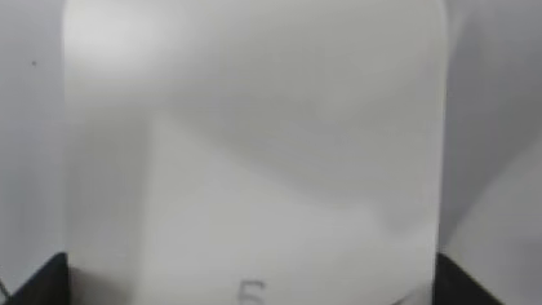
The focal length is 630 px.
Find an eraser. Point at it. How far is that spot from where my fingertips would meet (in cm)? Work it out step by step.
Where the fingertips would meet: pixel (247, 291), depth ≈ 12.1 cm
Eraser: pixel (250, 105), depth ≈ 9.7 cm
Forward = object depth - fingertip depth = 9.7 - 12.1 = -2.4 cm
Right of the fingertips ≈ 0.1 cm
Down from the fingertips ≈ -3.4 cm
Total distance = √(forward² + right² + down²) = √((-2.4)² + 0.1² + (-3.4)²) = 4.2 cm
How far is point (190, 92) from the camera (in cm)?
9.7
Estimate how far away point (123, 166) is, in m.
0.10
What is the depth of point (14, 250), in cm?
15.6
